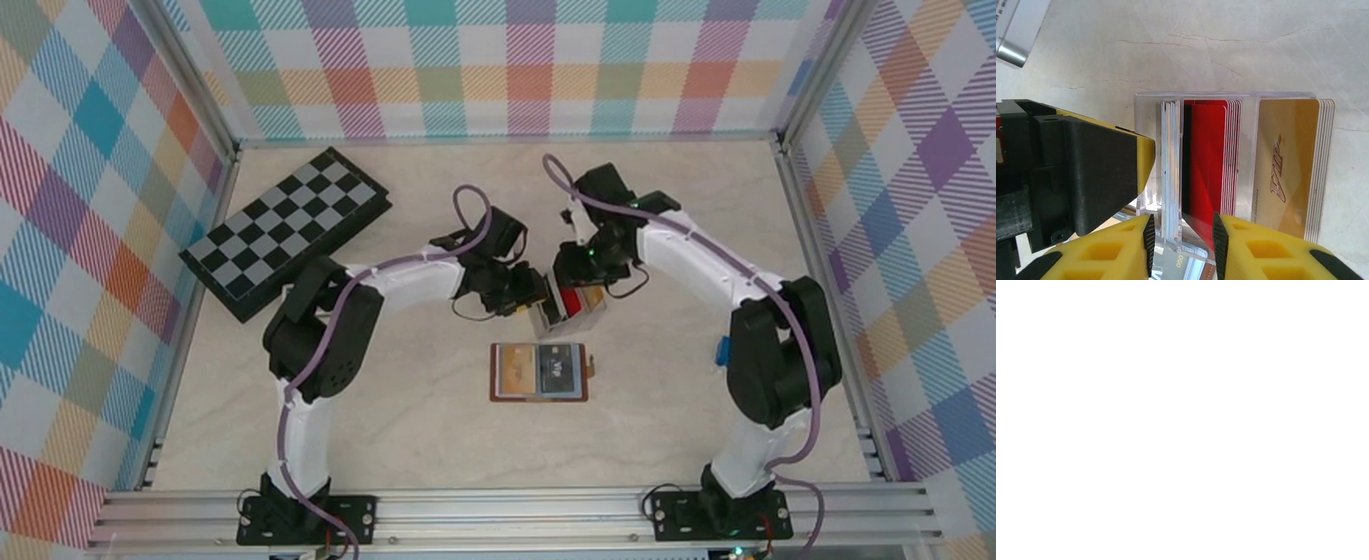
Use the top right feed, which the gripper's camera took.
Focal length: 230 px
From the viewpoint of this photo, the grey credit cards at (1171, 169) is 134 millimetres away.
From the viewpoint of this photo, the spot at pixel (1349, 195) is 163 millimetres away.
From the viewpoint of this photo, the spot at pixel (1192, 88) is 181 millimetres away.
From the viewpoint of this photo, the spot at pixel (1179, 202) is 135 millimetres away.
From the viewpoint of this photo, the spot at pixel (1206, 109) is 125 millimetres away.
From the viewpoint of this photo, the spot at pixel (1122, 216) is 214 millimetres away.
